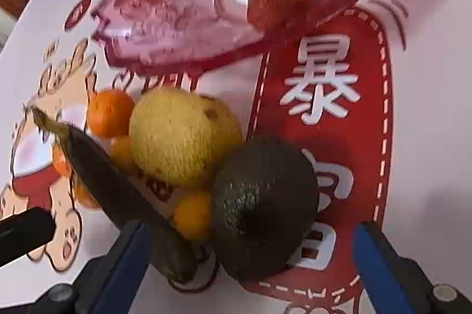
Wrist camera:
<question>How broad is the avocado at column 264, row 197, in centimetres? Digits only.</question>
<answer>5.3</answer>
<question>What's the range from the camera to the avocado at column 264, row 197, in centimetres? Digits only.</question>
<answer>15.6</answer>
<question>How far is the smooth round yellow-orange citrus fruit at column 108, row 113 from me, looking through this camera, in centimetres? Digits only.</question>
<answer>25.8</answer>
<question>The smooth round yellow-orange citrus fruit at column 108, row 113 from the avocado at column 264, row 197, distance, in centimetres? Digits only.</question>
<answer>16.7</answer>
